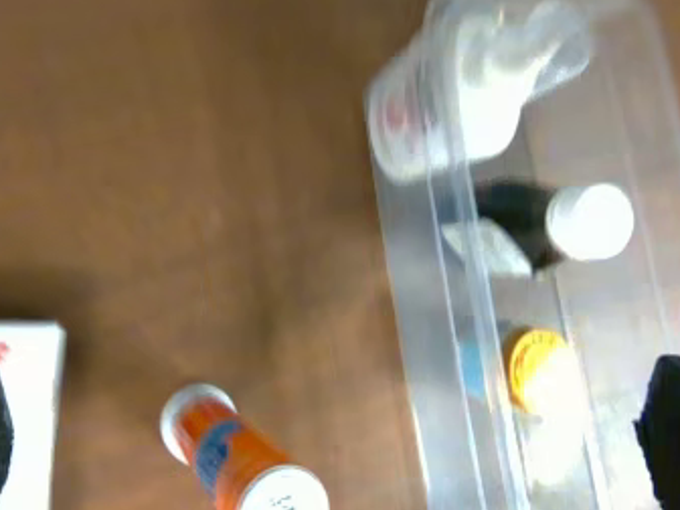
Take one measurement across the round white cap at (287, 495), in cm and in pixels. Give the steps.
True span ≈ 2.5 cm
Edge pixels: (243, 495), (326, 495)
Span in pixels = 326 − 243 = 83 px
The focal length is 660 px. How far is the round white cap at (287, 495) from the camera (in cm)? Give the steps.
Distance = focal length × true span / span in pixels = 660 × 2.5 / 83 = 19.9 cm
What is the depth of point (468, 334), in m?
0.290
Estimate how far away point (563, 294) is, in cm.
39.8
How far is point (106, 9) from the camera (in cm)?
33.4
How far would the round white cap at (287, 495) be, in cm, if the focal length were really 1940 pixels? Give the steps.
Distance = focal length × true span / span in pixels = 1940 × 2.5 / 83 = 58.4 cm
